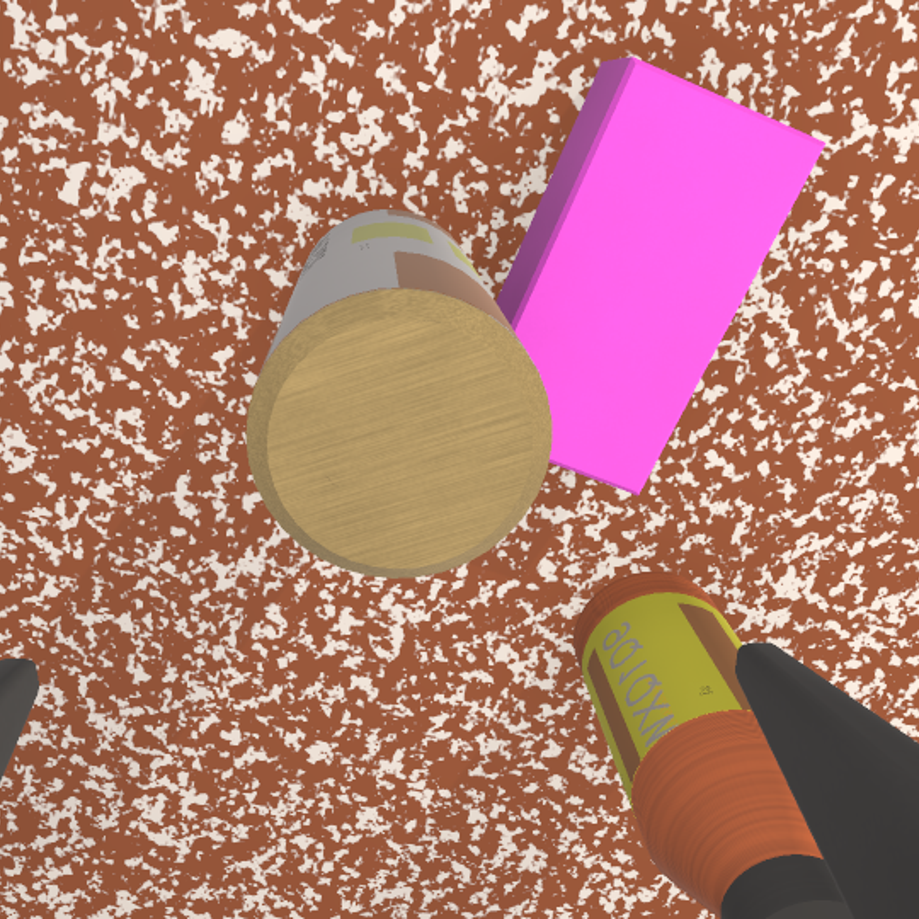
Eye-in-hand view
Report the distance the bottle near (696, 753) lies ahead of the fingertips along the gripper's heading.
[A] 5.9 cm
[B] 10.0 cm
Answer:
[B] 10.0 cm
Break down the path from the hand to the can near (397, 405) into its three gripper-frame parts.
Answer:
Right by 0.3 cm; up by 1.4 cm; forward by 5.7 cm.
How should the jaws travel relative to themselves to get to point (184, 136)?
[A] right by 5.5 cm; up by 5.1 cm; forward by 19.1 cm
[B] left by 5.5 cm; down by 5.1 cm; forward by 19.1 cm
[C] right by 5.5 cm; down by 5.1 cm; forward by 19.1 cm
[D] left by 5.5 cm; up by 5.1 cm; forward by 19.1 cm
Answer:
[D] left by 5.5 cm; up by 5.1 cm; forward by 19.1 cm
